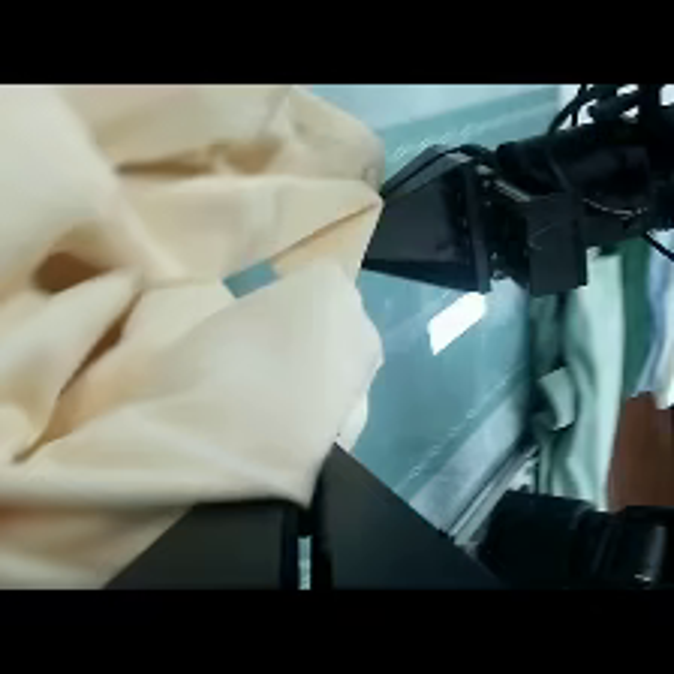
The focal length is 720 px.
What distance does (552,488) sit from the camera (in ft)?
2.49

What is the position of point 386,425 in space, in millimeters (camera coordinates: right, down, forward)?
(51, 54, 509)

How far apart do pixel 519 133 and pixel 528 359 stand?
0.710 ft

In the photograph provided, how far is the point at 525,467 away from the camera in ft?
2.30

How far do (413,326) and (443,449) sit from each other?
0.367ft

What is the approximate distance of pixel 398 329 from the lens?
0.52 metres

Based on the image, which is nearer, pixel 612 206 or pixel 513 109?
pixel 612 206

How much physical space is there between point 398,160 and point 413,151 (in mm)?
22

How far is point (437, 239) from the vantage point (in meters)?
0.34

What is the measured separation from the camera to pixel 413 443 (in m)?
0.54

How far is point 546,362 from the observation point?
73.6cm

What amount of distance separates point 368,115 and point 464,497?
32.3 cm

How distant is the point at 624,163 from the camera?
330 millimetres

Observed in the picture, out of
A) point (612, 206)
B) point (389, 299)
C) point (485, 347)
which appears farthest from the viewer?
point (485, 347)

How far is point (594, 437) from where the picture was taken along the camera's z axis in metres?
0.74

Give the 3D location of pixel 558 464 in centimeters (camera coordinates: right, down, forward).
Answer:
(25.2, 12.0, 74.7)

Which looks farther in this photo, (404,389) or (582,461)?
(582,461)

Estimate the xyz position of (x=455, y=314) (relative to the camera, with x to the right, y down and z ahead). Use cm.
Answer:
(11.5, -2.8, 58.6)

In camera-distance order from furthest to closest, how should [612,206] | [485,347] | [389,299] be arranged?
[485,347]
[389,299]
[612,206]

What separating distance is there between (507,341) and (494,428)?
8.2 cm

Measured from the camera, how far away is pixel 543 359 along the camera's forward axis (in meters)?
0.73

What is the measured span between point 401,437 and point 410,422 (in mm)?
16

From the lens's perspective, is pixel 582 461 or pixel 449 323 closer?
pixel 449 323
